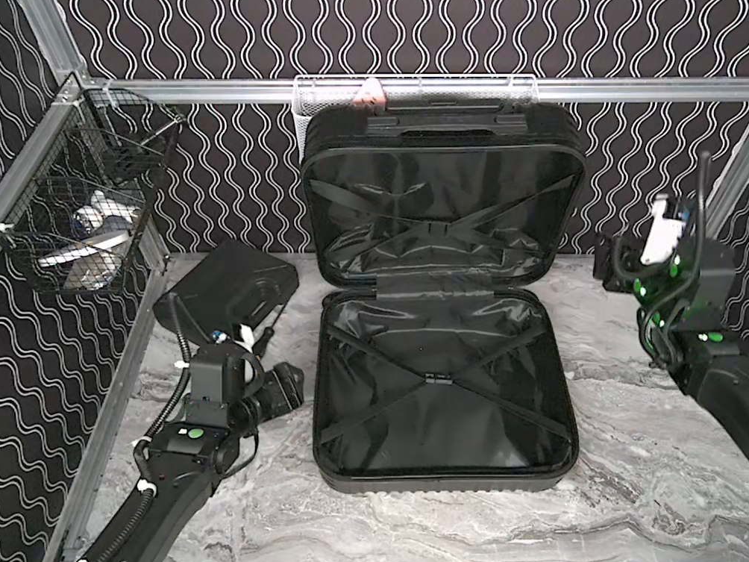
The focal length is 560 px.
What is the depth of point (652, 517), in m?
0.877
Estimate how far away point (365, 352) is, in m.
0.974
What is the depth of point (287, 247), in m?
1.257
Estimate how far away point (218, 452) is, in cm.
60.6
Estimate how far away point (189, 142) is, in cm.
105.5
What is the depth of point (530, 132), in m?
0.751
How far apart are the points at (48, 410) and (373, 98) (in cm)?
71.1
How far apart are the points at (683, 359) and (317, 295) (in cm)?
72.1
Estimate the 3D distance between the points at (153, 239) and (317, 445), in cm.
64.9
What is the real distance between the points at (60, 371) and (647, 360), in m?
1.038
